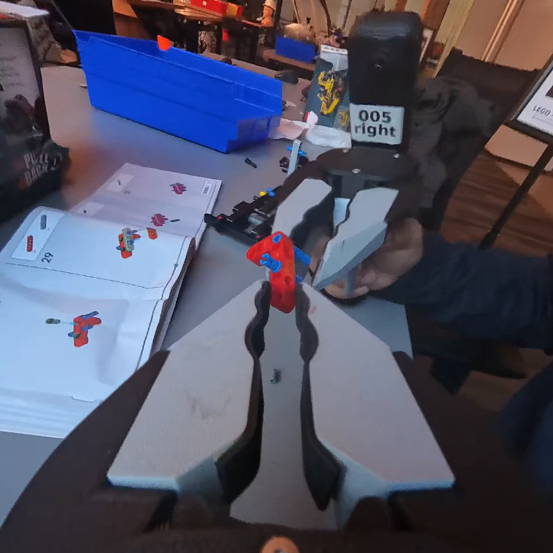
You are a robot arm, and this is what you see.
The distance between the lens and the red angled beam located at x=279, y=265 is 14.6cm.
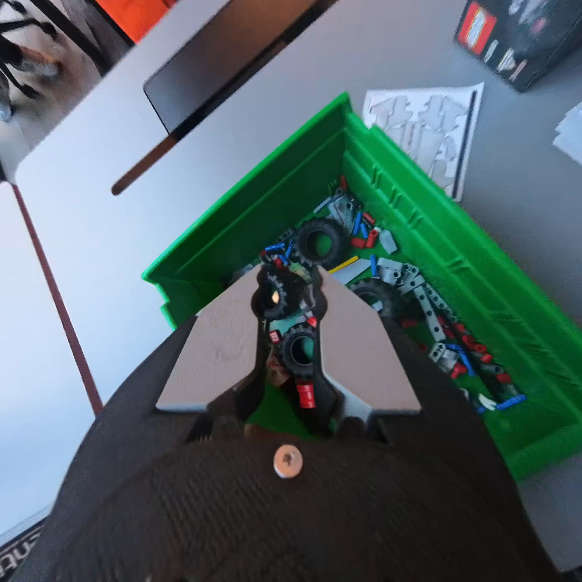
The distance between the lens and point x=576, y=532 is 20.3cm.
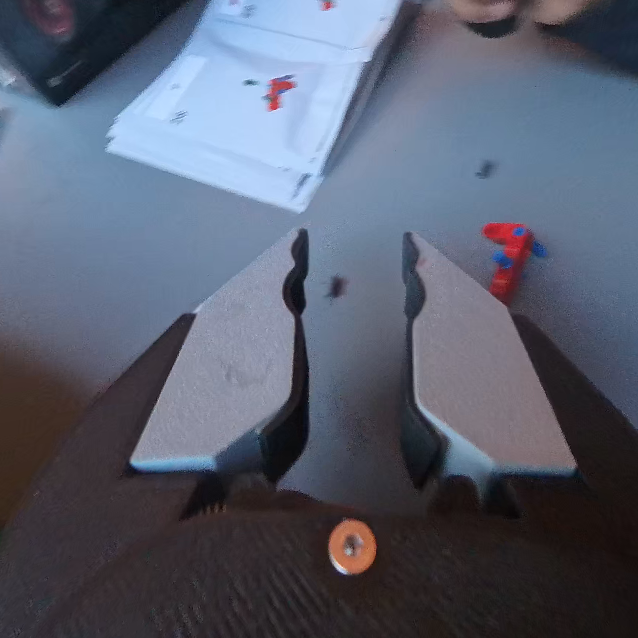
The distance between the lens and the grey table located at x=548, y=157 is 20.4cm.
